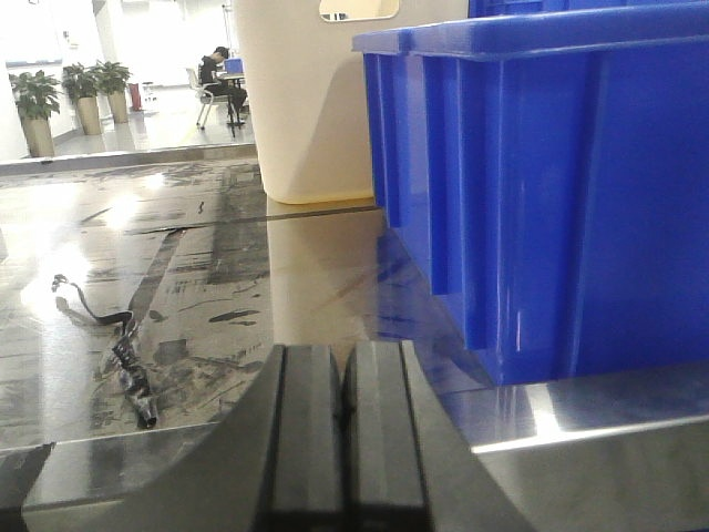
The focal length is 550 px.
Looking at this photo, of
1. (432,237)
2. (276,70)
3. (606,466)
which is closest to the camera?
(606,466)

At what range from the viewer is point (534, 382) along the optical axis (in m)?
0.264

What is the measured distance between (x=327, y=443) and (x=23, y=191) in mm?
815

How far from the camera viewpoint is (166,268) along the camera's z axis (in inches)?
18.17

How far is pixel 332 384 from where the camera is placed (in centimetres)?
9.6

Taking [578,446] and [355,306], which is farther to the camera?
[355,306]

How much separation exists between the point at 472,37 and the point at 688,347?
0.599 ft

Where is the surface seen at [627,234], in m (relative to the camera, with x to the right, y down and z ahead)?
(0.125, -0.003, 0.240)

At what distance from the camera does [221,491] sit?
0.225 ft

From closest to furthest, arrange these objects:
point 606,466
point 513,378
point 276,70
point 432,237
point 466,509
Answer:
point 466,509 → point 606,466 → point 513,378 → point 432,237 → point 276,70

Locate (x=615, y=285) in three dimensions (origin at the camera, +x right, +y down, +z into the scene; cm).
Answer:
(12.3, 2.0, 24.7)

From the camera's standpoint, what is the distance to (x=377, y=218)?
1.773 feet

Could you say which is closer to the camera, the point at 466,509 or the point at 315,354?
the point at 466,509

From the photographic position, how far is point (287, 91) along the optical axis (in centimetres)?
55.5

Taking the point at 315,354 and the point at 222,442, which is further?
the point at 315,354

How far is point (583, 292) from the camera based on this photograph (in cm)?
24.3

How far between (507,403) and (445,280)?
96mm

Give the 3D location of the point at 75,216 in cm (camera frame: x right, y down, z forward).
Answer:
(-30.4, -2.9, 62.7)

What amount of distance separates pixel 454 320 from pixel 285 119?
317mm

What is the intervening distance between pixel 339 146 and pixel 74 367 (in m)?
0.347

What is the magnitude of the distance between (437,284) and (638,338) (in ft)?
0.370

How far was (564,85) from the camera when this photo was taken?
0.216 meters

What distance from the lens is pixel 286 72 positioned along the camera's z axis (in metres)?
0.548
